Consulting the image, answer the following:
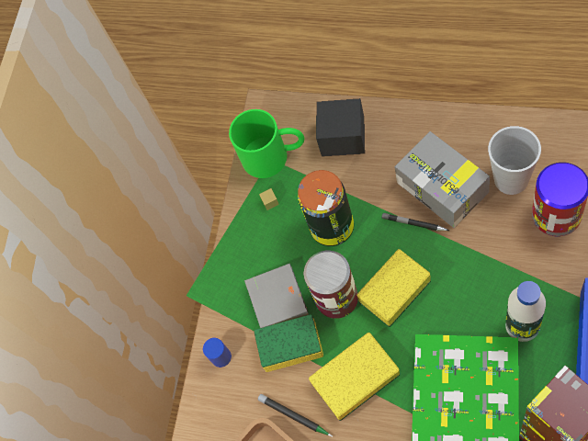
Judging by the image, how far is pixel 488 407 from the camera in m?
1.329

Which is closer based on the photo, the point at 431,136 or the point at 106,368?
the point at 431,136

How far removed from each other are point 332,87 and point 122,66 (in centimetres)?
78.2

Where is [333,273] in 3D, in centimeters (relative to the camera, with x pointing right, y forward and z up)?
(5.6, 133.4, -7.4)

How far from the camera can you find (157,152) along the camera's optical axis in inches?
72.02

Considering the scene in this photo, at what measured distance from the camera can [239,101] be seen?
2336 millimetres

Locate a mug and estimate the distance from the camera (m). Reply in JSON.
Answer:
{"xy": [255, 136], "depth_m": 1.569}

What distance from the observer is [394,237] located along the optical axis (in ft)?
4.830

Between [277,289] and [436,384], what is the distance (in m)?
0.277

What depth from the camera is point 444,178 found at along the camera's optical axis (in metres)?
1.434

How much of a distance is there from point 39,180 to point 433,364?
631 mm

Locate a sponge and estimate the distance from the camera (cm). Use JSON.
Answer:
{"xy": [288, 343], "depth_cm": 139.6}

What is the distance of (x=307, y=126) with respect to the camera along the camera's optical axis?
5.177ft

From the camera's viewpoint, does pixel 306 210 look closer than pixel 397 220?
Yes

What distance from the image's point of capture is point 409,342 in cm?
140.2

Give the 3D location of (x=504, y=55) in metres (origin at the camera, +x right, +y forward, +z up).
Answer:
(0.504, 2.263, 0.394)

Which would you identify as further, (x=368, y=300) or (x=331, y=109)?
(x=331, y=109)

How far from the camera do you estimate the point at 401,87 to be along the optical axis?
227.5cm

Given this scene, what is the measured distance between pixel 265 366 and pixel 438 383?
0.253 meters
